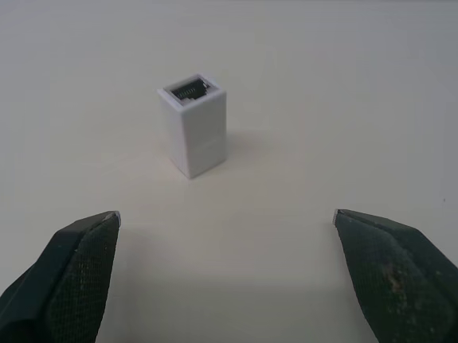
Width-wise, the white coupler comes in at 23 mm.
In the real world, the longest dimension of the white coupler is about 38 mm.
